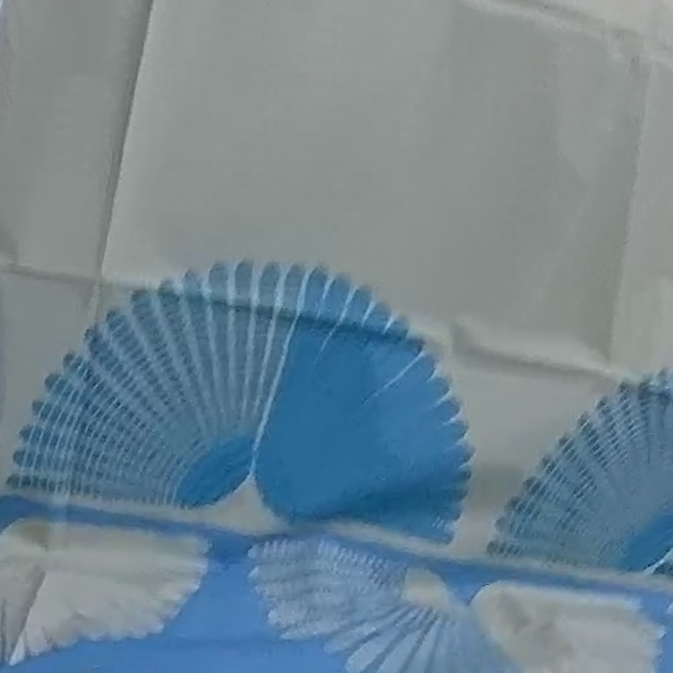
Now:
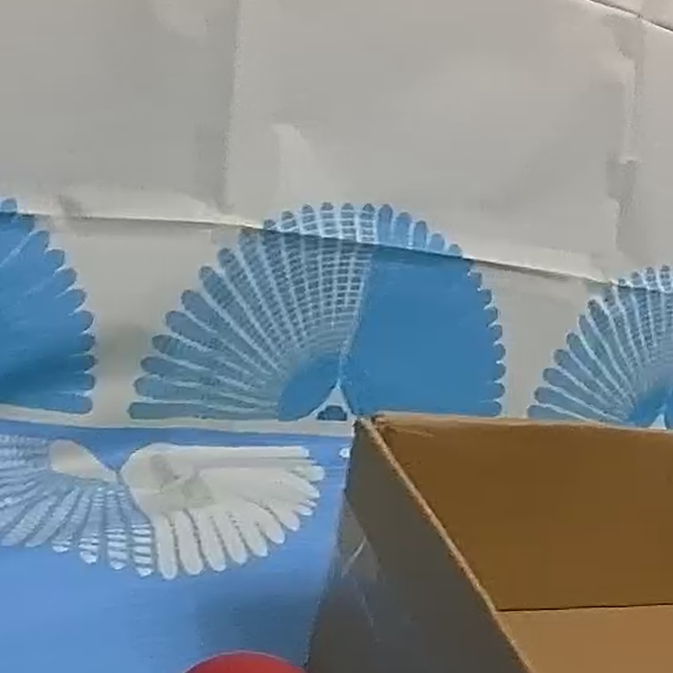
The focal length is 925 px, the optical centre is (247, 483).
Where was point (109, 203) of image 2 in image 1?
[498, 338]
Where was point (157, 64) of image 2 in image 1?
[557, 202]
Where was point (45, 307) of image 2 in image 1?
[424, 434]
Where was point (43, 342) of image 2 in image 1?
[417, 468]
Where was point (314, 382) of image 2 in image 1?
[658, 538]
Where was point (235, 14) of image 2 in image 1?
[632, 160]
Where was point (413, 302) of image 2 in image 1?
out of view
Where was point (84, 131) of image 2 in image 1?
[483, 261]
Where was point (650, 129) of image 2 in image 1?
out of view
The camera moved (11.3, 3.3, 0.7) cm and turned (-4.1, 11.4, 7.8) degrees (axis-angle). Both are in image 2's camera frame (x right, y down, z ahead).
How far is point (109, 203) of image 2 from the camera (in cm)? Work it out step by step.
Match in image 1: (498, 338)
Lens distortion: too large to triangulate
Depth by eye ~ 55.1 cm
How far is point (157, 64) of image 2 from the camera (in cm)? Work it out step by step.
Match in image 1: (557, 202)
Lens distortion: too large to triangulate
Depth by eye ~ 53.5 cm
